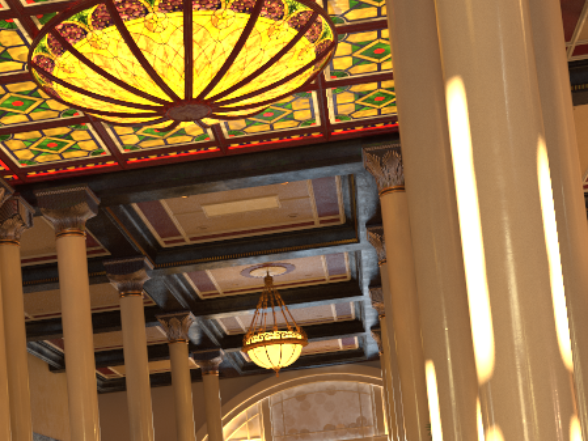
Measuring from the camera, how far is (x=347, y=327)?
2523 centimetres

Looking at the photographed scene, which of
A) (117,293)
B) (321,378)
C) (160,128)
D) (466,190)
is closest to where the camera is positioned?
(466,190)

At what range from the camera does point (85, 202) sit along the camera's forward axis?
1389 cm

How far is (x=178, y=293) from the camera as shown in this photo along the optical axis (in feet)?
65.9

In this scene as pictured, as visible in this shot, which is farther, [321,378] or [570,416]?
[321,378]

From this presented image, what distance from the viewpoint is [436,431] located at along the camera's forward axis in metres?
7.46

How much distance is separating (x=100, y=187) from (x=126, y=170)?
15.7 inches

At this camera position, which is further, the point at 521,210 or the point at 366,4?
the point at 366,4

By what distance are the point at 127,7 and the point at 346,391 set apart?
2029 centimetres

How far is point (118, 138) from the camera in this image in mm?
13426

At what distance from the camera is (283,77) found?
11360 mm

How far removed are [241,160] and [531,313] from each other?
10.4m

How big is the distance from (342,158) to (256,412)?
16.1 m

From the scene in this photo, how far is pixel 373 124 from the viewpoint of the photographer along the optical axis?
45.9 feet

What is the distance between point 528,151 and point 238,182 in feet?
33.9

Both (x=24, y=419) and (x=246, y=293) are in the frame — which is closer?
(x=24, y=419)

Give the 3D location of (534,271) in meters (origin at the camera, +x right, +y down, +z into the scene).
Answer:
(0.87, 0.19, 4.16)

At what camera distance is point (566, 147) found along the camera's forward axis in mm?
7859

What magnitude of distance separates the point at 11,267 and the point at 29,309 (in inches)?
289

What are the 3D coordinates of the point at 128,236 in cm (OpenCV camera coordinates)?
(-233, 23, 1632)

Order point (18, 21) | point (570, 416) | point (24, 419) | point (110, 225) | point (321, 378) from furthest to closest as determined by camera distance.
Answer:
point (321, 378) → point (110, 225) → point (24, 419) → point (18, 21) → point (570, 416)

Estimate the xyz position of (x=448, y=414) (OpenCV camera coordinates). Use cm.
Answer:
(104, 126, 742)

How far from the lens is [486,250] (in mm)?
4225
